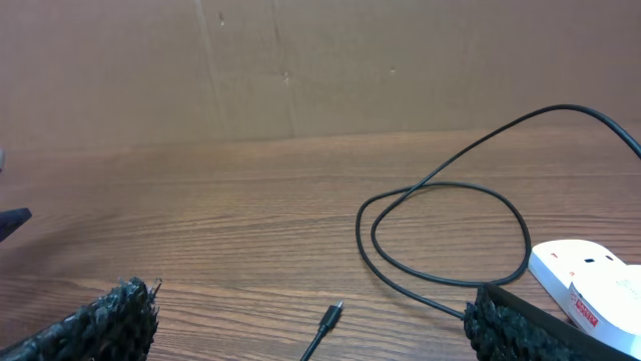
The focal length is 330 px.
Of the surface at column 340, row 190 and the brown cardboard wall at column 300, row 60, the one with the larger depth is the brown cardboard wall at column 300, row 60.
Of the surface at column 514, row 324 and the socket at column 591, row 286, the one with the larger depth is the socket at column 591, row 286.
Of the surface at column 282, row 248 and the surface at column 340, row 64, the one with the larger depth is the surface at column 340, row 64.
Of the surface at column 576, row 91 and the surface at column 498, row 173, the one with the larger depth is the surface at column 576, row 91.
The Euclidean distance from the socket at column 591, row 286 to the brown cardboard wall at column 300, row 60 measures 20.0 in.
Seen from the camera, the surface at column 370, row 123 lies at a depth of 24.2 in.
